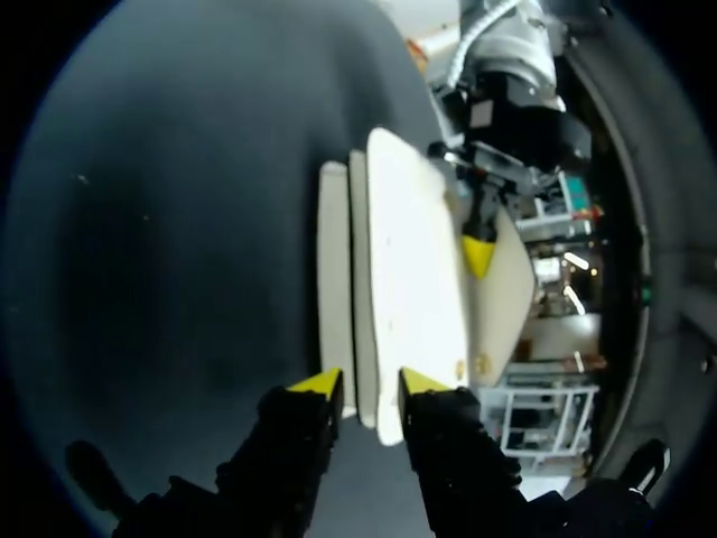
For this image, determine the depth of the surface at (441, 167).
37.5 cm
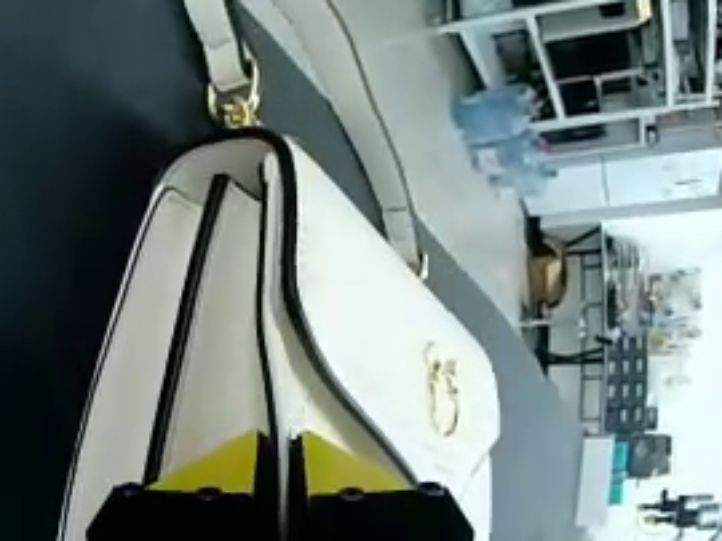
For this image, determine the depth of the surface at (338, 378).
12.7 cm
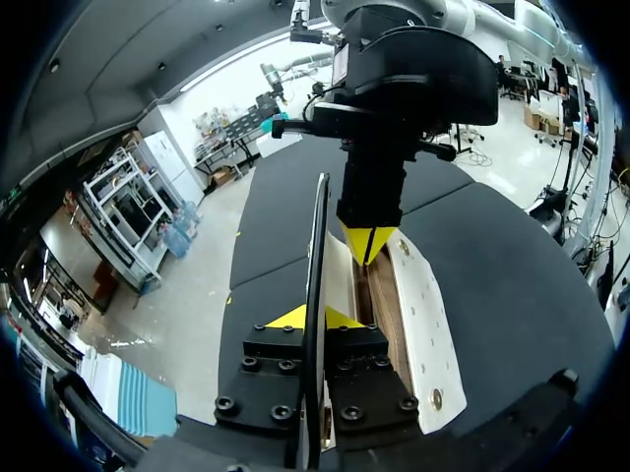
For this image, determine the depth of the surface at (220, 146).
421.5 cm
